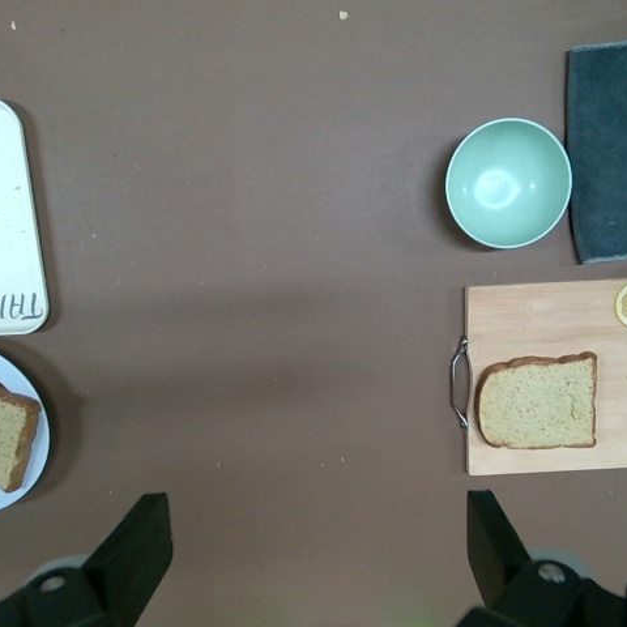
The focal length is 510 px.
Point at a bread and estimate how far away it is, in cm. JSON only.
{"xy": [534, 399], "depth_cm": 61.2}
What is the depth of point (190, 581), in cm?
66.1
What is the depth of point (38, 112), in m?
0.56
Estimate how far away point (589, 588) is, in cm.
10.2
